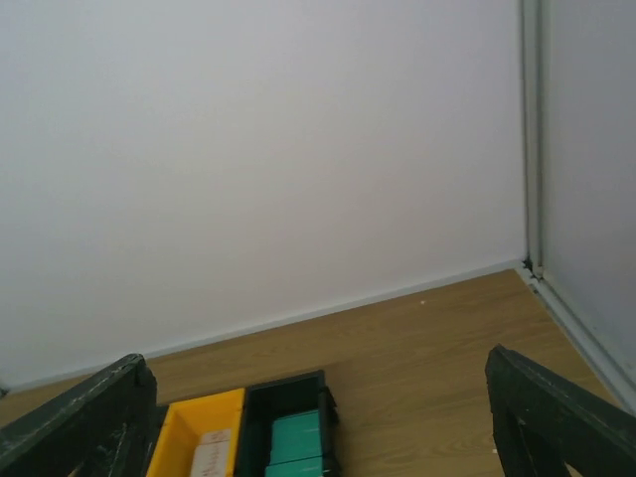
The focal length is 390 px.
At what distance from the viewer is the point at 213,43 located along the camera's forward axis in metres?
0.518

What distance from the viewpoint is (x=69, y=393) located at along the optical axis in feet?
0.237

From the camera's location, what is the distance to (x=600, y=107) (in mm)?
429

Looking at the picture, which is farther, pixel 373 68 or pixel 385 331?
pixel 385 331

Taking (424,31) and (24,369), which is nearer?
(424,31)

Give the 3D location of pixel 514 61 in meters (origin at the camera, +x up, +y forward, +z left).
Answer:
(0.252, 0.543, -0.275)

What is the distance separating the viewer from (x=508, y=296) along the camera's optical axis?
0.649 metres

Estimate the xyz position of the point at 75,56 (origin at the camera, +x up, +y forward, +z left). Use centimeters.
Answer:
(24.9, 52.0, 33.1)

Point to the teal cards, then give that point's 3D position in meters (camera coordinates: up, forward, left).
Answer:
(296, 437), at (-0.274, 0.535, 0.032)

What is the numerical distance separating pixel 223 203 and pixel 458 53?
41.9cm

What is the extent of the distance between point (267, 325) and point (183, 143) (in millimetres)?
378

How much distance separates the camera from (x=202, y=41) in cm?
51.7

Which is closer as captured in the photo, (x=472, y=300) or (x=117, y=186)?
(x=117, y=186)

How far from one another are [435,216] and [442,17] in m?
0.304

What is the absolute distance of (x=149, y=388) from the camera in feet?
0.315

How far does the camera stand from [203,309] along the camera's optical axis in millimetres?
763

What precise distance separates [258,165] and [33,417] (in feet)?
1.866

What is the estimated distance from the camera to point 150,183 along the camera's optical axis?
24.37 inches
